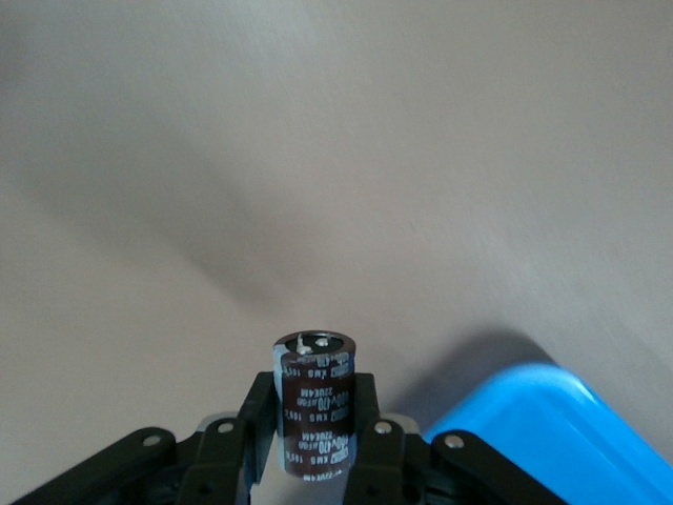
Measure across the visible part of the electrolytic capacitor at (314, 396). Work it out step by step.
Real size ~ 5.4 cm
Edges: (314, 330), (314, 481)
Size in pixels = 481 - 330 = 151 px
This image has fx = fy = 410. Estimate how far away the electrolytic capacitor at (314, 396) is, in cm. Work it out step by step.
Depth = focal length * real size / size in pixels = 410 * 5.4 / 151 = 14.7 cm
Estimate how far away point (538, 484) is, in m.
0.094
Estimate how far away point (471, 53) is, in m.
0.215
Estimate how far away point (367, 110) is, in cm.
22.3
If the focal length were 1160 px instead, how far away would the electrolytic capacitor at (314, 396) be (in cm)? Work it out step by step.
Depth = focal length * real size / size in pixels = 1160 * 5.4 / 151 = 41.5 cm
